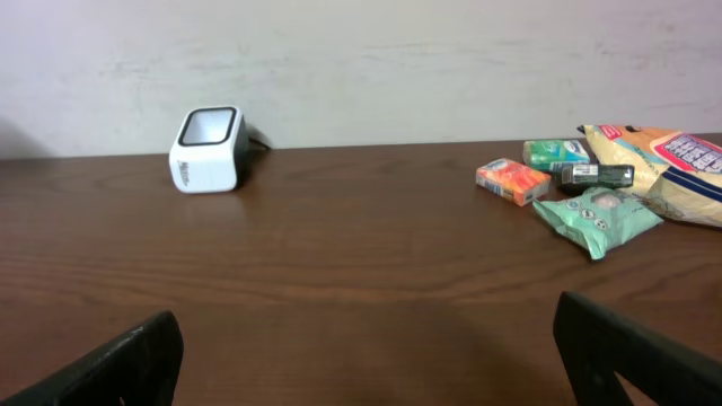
> Less than 12 inches from the camera: is that where the point at (342, 90) is? Answer yes or no.
no
> the depth at the point at (75, 117)? [inches] No need to be exact. Leave out the unit.
24
> Tell me the distance from the viewpoint to the point at (350, 130). [inches] No need to be exact. Leave out the unit.
24
